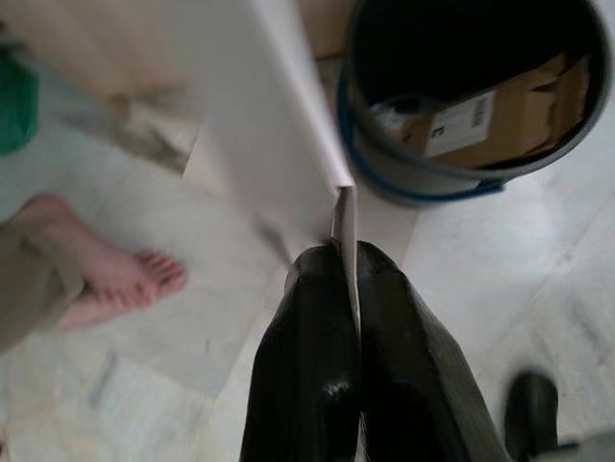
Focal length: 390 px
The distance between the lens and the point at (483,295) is 656 millimeters.
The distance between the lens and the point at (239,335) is 646 millimeters.
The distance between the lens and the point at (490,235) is 674 millimeters.
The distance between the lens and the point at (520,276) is 663 millimeters.
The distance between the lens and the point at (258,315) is 652 millimeters.
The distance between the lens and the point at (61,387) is 649 millimeters.
